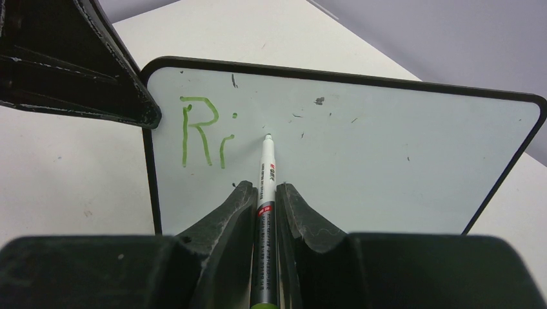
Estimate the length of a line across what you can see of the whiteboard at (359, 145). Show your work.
Actual span ≈ 28.7 cm
Edge pixels: (145, 146), (524, 145)
Span in pixels = √((524 − 145)² + (146 − 145)²) = 379 px
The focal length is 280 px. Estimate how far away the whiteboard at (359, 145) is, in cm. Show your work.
Depth = focal length × actual span / span in pixels = 280 × 28.7 / 379 = 21.2 cm
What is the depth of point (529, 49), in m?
0.412
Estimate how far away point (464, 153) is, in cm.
21.8
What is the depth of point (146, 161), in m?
0.195
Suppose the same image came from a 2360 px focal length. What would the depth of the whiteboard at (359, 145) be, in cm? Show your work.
Depth = focal length × actual span / span in pixels = 2360 × 28.7 / 379 = 178.7 cm
